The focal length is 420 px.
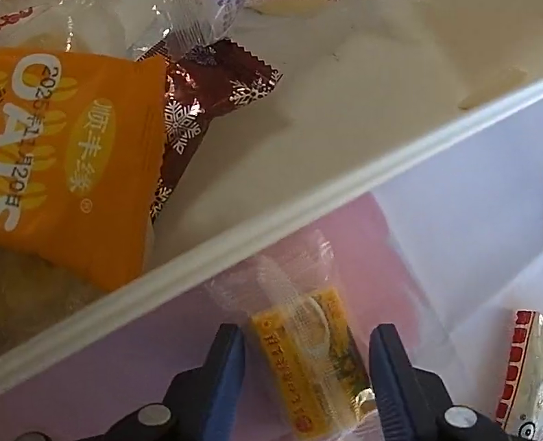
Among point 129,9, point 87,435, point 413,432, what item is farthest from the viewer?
point 129,9

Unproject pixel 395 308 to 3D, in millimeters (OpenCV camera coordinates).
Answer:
(42, 30, 137)

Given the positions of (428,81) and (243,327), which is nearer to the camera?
(243,327)

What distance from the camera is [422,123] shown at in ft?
0.487

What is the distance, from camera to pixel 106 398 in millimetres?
121

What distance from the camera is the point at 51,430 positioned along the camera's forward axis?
0.380ft

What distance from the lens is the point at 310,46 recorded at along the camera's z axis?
151mm

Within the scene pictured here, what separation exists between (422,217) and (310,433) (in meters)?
0.083

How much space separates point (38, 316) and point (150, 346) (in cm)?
3.7

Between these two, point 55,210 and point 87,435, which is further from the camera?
point 87,435

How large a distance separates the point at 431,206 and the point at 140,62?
0.110 metres

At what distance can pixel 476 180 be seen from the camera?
151 millimetres

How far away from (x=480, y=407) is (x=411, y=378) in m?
0.071

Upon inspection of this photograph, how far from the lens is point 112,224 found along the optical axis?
0.079 meters

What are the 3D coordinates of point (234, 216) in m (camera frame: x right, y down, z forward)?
(-0.012, -0.001, 0.133)

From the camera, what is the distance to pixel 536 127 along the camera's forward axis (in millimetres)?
161

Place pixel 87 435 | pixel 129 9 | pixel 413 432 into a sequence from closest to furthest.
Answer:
pixel 413 432 → pixel 87 435 → pixel 129 9

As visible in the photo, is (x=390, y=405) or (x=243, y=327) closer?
(x=390, y=405)

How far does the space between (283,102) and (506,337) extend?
121mm

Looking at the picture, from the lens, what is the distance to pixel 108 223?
0.079 m

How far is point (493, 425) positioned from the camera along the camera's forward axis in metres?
0.070

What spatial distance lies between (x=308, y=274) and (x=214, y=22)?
82 millimetres

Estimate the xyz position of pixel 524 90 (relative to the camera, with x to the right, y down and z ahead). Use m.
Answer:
(0.040, -0.021, 0.057)
